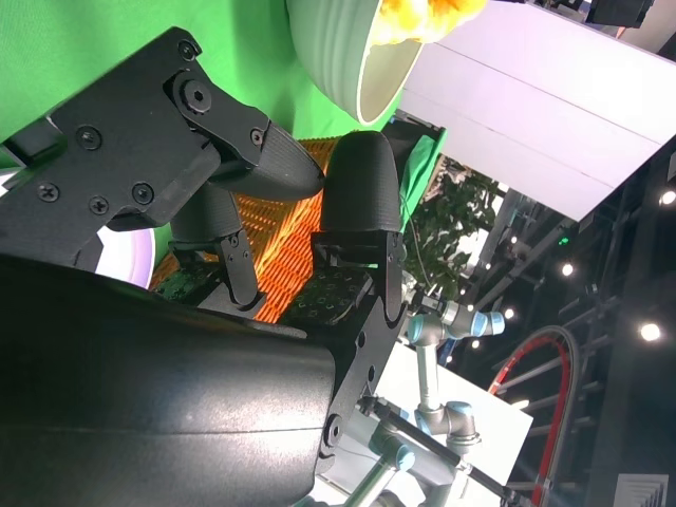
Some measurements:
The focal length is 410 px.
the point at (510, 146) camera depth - 243 centimetres
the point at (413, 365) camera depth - 210 centimetres
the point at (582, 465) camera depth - 369 centimetres
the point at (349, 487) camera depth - 183 centimetres
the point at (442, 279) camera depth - 459 centimetres
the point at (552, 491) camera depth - 365 centimetres
